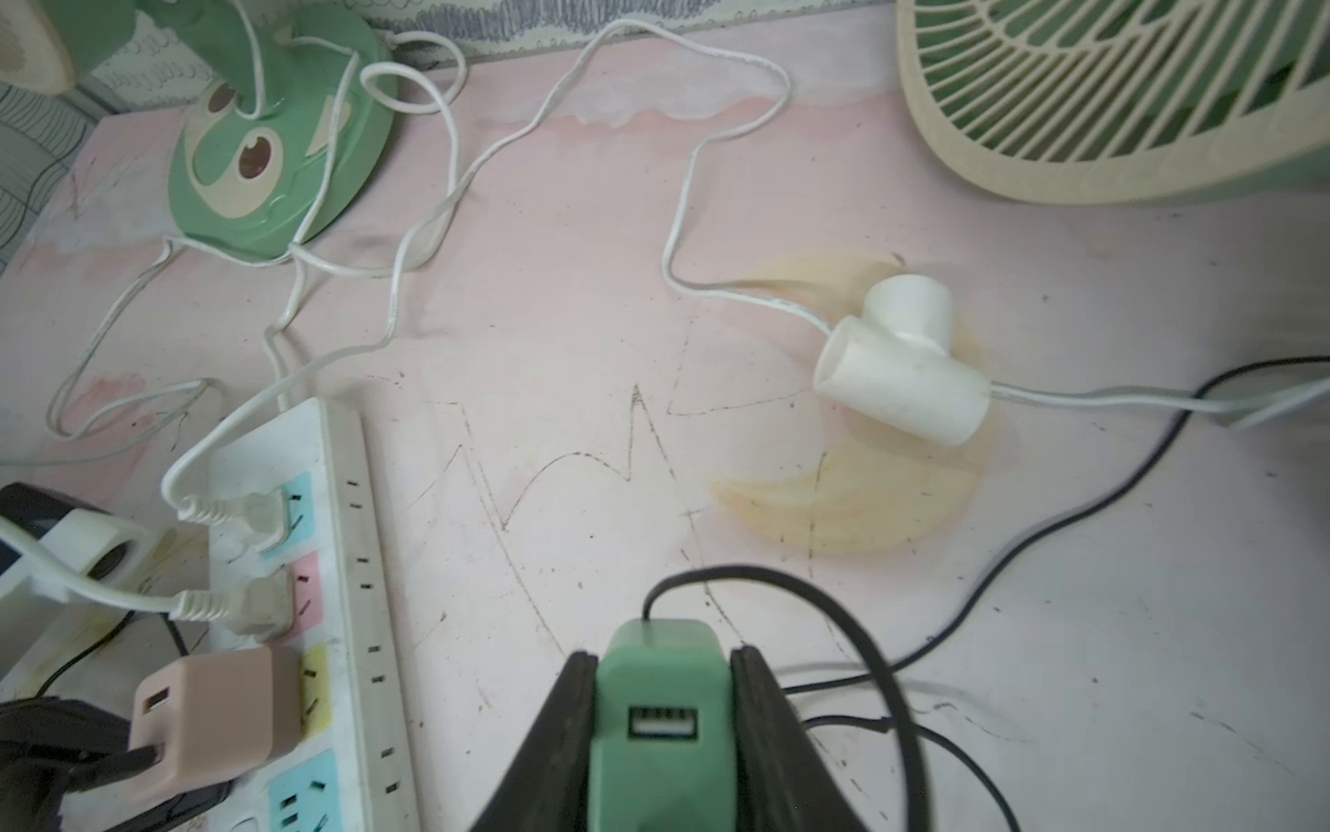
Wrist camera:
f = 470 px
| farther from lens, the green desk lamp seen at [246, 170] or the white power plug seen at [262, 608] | the green desk lamp |
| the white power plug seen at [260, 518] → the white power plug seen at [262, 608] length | 42 mm |
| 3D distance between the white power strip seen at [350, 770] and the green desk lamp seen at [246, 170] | 395 mm |
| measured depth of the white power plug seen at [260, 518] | 232 mm |
